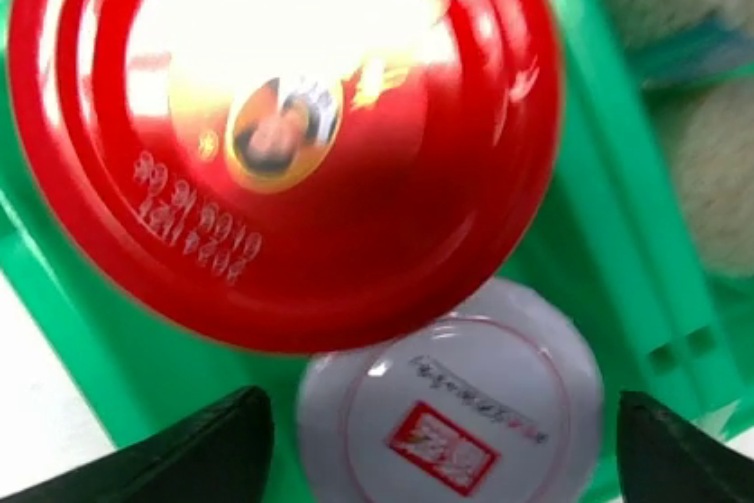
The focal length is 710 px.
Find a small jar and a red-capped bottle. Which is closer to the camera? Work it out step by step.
Small jar: at (450, 449), depth ~ 13.2 cm
Red-capped bottle: at (282, 114), depth ~ 8.5 cm
Compare the depths: 8.5 < 13.2
Closer to the camera: red-capped bottle
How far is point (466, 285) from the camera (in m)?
0.096
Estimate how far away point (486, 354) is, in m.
0.131
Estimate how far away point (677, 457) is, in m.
0.105
